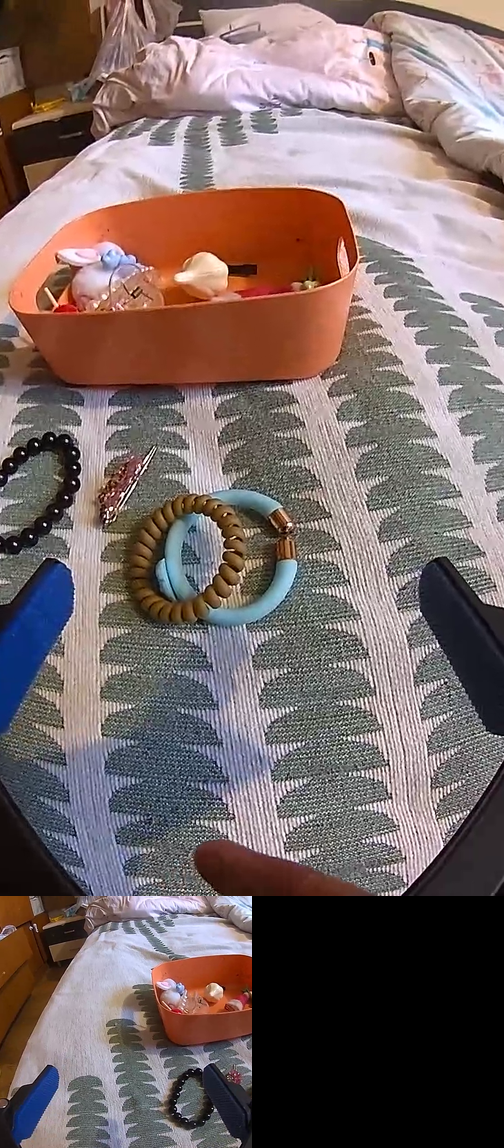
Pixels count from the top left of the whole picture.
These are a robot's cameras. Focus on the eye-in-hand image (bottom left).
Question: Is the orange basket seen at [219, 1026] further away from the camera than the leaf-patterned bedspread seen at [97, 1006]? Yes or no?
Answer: no

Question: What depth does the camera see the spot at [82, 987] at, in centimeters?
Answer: Around 38.9 cm.

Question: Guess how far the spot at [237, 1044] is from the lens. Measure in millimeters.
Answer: About 224 mm from the camera.

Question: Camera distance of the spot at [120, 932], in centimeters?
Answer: The depth is 67.3 cm.

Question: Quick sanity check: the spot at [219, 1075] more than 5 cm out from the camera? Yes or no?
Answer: yes

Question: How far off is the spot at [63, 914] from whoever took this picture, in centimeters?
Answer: 144.9 cm or so.

